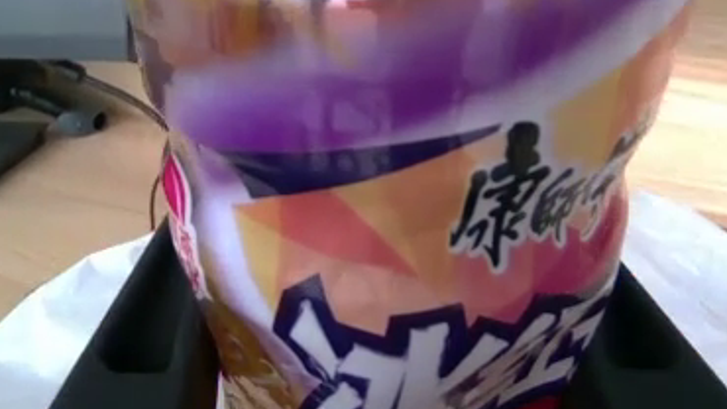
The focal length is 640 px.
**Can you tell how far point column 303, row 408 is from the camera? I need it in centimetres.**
7.8 cm

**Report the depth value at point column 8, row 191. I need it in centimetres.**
44.8 cm

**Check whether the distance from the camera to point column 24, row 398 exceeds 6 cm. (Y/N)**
Y

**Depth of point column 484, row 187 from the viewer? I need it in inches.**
2.5 in

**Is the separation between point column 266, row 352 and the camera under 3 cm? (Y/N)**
N

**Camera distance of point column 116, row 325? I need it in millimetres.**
83 mm

